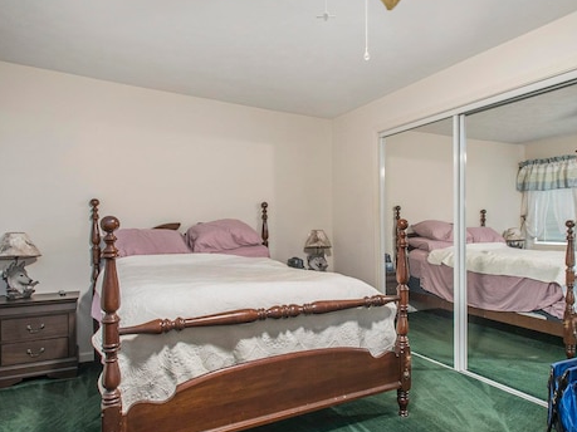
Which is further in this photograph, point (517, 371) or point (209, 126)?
point (209, 126)

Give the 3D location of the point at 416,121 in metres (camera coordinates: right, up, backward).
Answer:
(1.16, 0.86, -3.51)

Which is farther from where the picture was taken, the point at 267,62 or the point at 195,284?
the point at 267,62

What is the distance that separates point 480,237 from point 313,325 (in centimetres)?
168

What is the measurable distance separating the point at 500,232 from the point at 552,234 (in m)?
0.39

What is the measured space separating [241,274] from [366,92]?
2.23 m

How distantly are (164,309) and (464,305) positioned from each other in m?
2.36

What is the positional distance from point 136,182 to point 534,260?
3371mm

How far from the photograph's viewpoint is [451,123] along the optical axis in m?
3.17

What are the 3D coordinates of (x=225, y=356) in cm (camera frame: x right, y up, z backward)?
(-29, -67, -193)

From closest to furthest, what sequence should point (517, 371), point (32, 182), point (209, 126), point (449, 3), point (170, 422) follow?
1. point (170, 422)
2. point (449, 3)
3. point (517, 371)
4. point (32, 182)
5. point (209, 126)

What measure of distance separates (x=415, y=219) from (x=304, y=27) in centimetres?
194

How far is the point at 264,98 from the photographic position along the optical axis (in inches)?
160

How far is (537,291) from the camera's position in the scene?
2.67 m

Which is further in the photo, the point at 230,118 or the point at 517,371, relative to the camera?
the point at 230,118

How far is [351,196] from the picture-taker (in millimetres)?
4431

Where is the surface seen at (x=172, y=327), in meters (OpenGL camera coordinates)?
(-0.50, -0.48, -1.77)

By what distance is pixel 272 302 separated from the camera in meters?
2.06

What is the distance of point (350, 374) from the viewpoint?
2209 millimetres

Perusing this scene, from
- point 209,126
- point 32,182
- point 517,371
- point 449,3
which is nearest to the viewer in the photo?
point 449,3

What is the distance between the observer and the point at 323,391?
84.1 inches

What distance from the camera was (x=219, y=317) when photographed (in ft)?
6.10

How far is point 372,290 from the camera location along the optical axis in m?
2.34
